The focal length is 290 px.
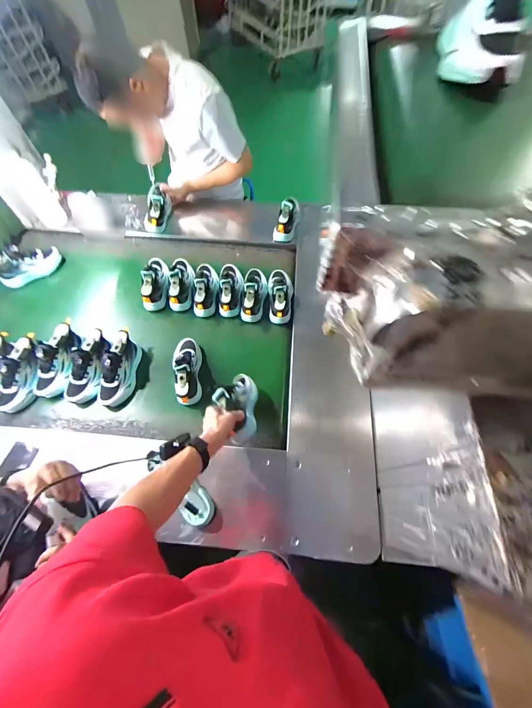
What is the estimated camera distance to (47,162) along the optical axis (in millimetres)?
1137

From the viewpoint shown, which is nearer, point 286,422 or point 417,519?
point 417,519

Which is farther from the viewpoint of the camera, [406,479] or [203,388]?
[203,388]

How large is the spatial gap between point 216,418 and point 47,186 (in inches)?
45.44

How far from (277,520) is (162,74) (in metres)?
1.41

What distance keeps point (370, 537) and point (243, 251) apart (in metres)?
1.02

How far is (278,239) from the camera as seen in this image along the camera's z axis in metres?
1.11

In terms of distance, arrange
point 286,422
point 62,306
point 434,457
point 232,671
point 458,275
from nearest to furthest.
1. point 232,671
2. point 458,275
3. point 434,457
4. point 286,422
5. point 62,306

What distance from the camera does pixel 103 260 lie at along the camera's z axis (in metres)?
1.29

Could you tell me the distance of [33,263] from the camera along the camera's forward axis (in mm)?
999

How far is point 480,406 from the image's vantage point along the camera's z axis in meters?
0.42

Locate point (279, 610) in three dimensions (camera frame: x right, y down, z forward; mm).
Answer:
(13, 257, 289)

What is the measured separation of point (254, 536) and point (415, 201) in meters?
1.04

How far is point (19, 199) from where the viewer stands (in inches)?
40.52

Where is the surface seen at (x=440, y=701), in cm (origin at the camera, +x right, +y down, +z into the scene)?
(55.6, 110.9, 92.1)

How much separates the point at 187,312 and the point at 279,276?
1.201 feet

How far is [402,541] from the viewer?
599 millimetres

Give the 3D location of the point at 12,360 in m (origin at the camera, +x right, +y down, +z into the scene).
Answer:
(-0.724, 0.019, 0.824)

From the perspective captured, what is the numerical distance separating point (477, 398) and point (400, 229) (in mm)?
290

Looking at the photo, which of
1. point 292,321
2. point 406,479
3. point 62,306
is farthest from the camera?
point 62,306

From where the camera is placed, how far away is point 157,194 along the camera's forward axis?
1070 millimetres

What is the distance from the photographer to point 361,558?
68.8 centimetres
